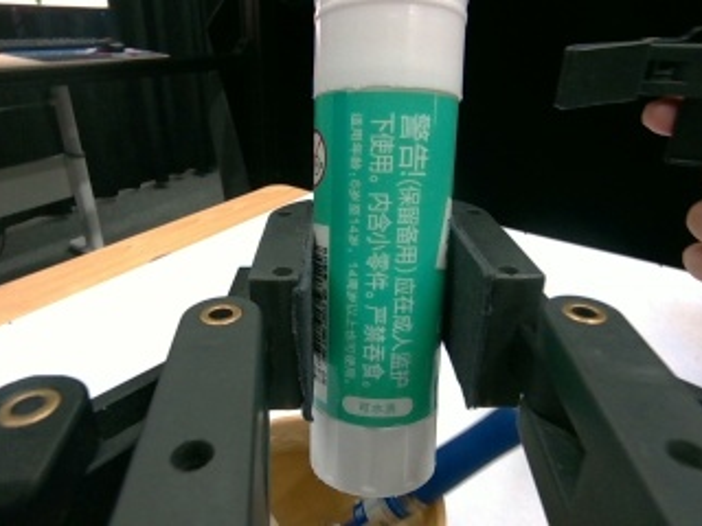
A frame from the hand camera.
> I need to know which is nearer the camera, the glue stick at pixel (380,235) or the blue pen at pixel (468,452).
glue stick
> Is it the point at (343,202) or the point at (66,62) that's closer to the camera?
point at (343,202)
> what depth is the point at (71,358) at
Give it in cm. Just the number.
30.7
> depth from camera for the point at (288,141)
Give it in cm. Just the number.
146.5
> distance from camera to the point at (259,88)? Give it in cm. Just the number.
135.1
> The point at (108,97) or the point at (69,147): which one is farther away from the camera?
point at (108,97)
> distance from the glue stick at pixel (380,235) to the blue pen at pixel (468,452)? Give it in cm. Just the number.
7.5
